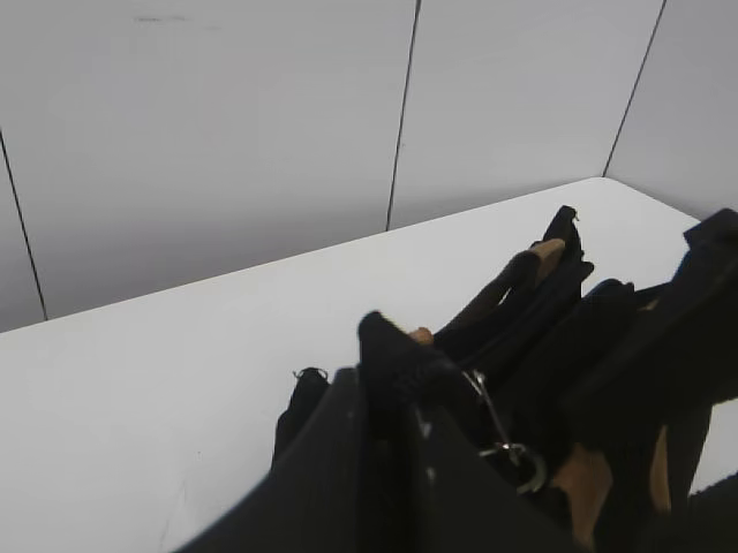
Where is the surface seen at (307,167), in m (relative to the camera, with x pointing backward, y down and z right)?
(-0.622, -0.102, -0.072)

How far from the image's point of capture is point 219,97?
53.0 centimetres

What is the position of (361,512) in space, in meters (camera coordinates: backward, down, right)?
(-0.072, 0.032, -0.001)

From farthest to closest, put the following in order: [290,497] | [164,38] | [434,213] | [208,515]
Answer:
[434,213], [164,38], [208,515], [290,497]

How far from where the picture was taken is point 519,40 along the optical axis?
680 millimetres

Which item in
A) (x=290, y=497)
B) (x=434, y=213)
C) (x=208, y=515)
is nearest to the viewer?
(x=290, y=497)

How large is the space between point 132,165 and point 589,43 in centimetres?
58.3

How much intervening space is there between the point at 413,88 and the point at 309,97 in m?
0.129

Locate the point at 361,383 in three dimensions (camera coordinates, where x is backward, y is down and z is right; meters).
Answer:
(-0.109, 0.024, -0.002)

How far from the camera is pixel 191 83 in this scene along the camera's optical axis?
0.510 metres

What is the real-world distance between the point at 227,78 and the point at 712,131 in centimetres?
65.8

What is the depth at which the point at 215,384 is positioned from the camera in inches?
17.50

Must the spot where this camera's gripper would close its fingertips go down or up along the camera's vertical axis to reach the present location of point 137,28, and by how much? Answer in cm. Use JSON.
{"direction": "up", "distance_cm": 22.2}

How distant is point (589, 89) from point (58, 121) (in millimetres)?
657

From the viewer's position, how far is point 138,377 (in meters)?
0.441

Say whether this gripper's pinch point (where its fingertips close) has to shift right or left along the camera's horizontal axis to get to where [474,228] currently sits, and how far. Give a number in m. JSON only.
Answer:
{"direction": "right", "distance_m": 0.122}

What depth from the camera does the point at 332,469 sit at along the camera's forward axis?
0.259 ft

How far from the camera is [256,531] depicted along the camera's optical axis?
0.064 m

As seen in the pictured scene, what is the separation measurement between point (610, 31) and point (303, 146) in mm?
450

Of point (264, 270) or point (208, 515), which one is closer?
point (208, 515)

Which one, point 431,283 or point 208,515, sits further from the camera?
point 431,283

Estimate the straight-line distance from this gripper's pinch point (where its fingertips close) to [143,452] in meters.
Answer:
0.322

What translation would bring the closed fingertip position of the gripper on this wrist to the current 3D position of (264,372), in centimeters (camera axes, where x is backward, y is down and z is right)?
(-34.0, 5.9, -9.0)

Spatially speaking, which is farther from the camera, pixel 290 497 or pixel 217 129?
pixel 217 129

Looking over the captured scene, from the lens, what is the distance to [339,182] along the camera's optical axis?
2.155 feet

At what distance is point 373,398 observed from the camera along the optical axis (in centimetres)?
10.2

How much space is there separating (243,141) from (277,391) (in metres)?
0.258
